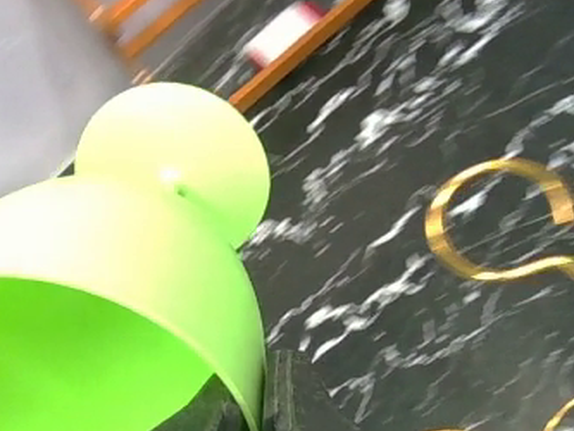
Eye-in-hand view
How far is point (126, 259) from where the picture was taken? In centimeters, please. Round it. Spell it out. twelve centimetres
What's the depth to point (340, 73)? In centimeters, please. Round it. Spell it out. seventy centimetres
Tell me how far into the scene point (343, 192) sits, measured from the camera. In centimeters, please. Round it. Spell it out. sixty-three centimetres
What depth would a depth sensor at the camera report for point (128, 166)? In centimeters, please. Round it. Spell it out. twenty-six centimetres
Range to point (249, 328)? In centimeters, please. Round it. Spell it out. thirteen centimetres
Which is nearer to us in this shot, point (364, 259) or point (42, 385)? point (42, 385)
